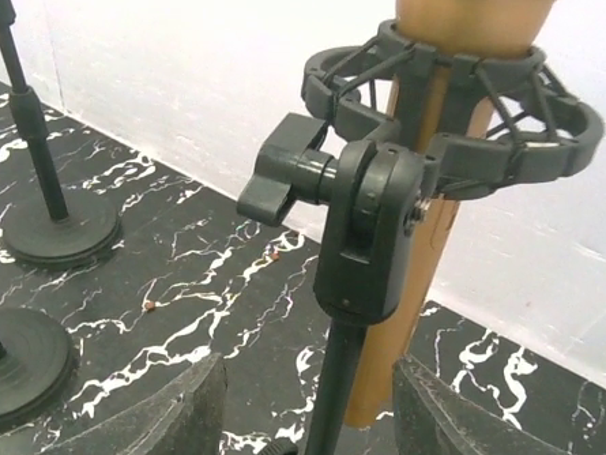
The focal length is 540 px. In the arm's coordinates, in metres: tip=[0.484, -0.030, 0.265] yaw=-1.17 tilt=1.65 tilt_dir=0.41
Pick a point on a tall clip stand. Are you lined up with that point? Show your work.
Tall clip stand: pixel (380, 185)
Spot straight below the gripper: (307, 367)
Offset right in the image ≈ 0.008 m
Offset up in the image ≈ -0.002 m
Image right, in the arm's axes = (cos(yaw), sin(yaw)) = (cos(-1.17), sin(-1.17)) = (0.390, -0.921)
Image up, in the arm's axes = (-sin(yaw), cos(yaw)) = (0.921, 0.390)
Move = offset right · image right + offset up · image up = 0.008 · (0.390, -0.921) + (-0.002) · (0.921, 0.390) = (0.001, -0.008) m
Target = tip + move = (0.484, -0.030) + (0.001, -0.008) = (0.485, -0.038) m
Distance to move = √(0.001² + (-0.008)²) = 0.008 m
Lined up (within 0.02 m)? 0.008 < 0.02, so yes
